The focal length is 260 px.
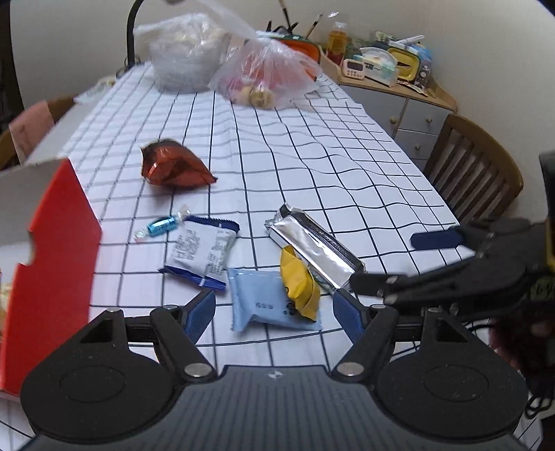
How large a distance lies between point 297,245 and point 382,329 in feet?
0.61

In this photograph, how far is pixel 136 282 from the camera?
8.99 inches

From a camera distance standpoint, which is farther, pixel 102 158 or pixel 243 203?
pixel 102 158

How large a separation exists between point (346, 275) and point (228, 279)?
11.0cm

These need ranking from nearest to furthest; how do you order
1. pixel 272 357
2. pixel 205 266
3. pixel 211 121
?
pixel 272 357
pixel 205 266
pixel 211 121

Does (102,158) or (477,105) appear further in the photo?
(477,105)

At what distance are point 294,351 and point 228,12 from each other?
555 mm

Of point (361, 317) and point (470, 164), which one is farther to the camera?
point (470, 164)

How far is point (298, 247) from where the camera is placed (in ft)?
0.86

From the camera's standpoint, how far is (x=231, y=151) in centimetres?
37.6

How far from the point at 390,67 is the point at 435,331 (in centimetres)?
93.7

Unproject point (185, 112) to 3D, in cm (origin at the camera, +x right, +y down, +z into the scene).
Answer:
(-18.5, -24.6, 47.6)

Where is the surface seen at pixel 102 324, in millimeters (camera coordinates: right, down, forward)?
(-64, 35, 77)

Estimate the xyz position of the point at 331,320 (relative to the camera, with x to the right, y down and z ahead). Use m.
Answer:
(0.053, 0.083, 0.228)

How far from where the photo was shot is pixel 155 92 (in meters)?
0.56

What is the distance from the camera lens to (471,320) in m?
0.10

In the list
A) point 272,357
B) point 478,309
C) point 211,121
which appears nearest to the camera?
point 478,309

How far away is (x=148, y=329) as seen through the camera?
0.08 m

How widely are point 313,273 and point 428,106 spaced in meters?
0.93

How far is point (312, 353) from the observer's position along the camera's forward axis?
0.676 feet

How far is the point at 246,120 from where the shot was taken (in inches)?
18.29

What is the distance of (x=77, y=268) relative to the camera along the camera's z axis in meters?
0.19

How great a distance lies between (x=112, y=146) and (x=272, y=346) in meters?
0.41
